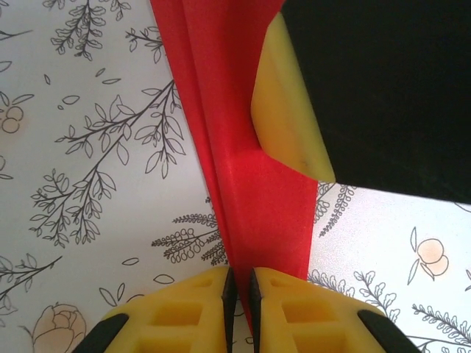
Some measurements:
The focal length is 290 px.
wrist camera vertical offset from the gripper axis to the bright red creased paper sheet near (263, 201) Answer: 2.3 centimeters up
How big is the sideways gap from the hand to the bright red creased paper sheet, and which way? Answer: 0.7 centimeters right
